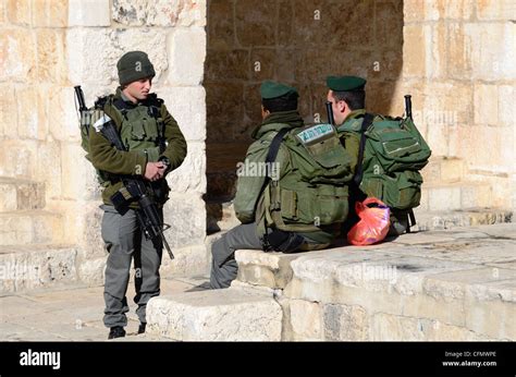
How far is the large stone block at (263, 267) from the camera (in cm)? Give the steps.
Opposite edges: (236, 252), (297, 257)
Physical span ≈ 32.9 cm
Span in pixels = √((297 - 236)² + (257 - 252)²) = 61 px
Focal length ≈ 1380 px
Distance = focal length · physical span / span in pixels = 1380 · 32.9 / 61 = 744.3 cm
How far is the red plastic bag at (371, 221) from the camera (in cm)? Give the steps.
Opposite edges: (368, 197), (368, 245)
Physical span ≈ 26.5 cm
Span in pixels = 245 - 197 = 48 px
Distance = focal length · physical span / span in pixels = 1380 · 26.5 / 48 = 761.9 cm
